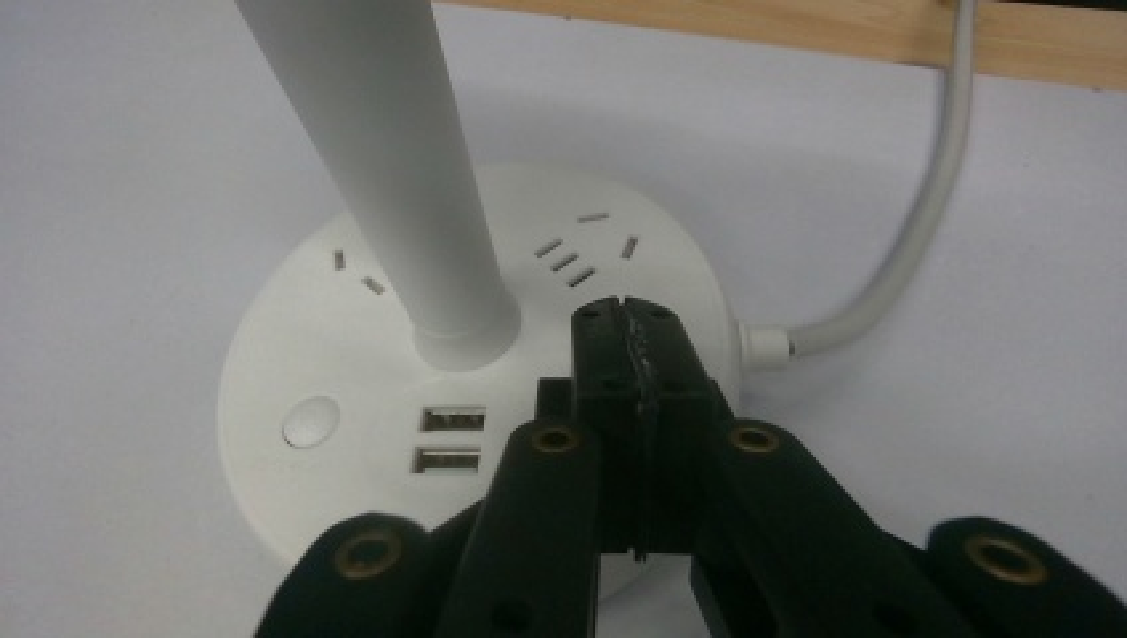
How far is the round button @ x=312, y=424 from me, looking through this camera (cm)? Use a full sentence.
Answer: The distance between the lens and the round button @ x=312, y=424 is 11.9 cm.
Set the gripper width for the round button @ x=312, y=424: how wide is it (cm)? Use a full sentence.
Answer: Edge to edge, the round button @ x=312, y=424 spans 1.1 cm.
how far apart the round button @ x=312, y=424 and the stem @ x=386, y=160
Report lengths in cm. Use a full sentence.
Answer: A string stretched from the round button @ x=312, y=424 to the stem @ x=386, y=160 would measure 6.3 cm.
